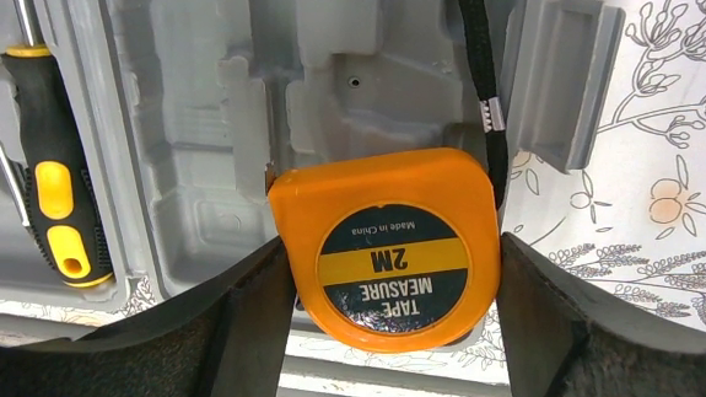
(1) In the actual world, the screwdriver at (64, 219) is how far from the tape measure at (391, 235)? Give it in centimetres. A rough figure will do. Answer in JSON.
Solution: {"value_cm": 12}
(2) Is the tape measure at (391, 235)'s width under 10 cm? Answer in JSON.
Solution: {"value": true}
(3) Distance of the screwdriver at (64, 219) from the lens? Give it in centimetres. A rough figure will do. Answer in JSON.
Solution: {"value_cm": 16}
